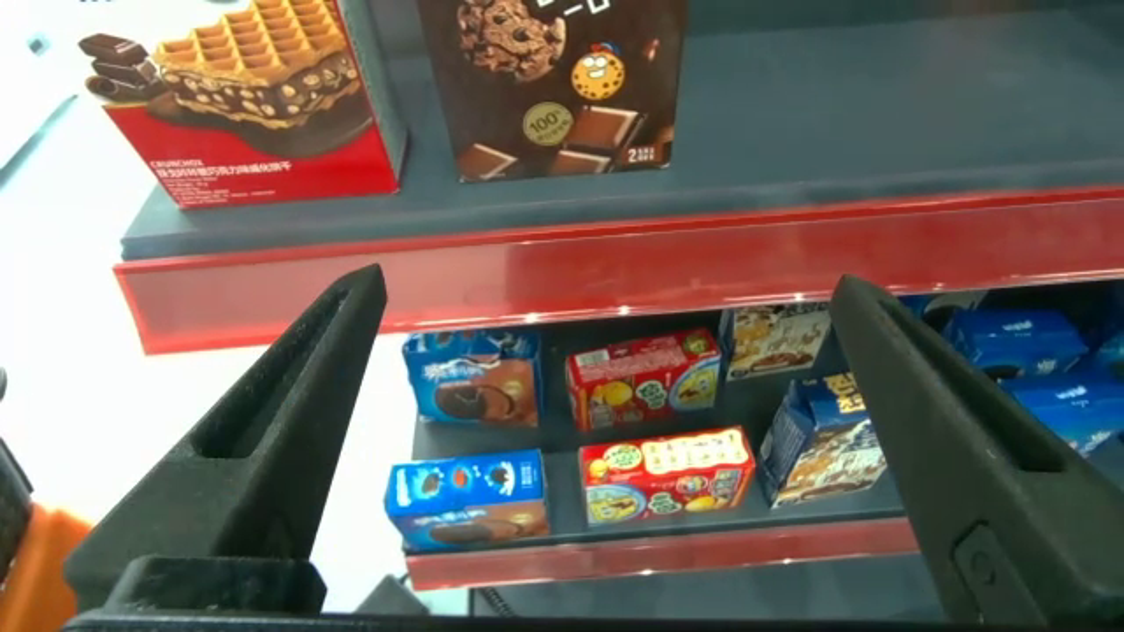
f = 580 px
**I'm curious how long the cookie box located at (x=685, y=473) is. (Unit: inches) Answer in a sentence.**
It measures roughly 5.3 inches.

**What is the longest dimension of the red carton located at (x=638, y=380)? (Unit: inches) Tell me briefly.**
Around 5.5 inches long.

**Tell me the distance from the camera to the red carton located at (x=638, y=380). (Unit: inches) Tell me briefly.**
Roughly 20.6 inches.

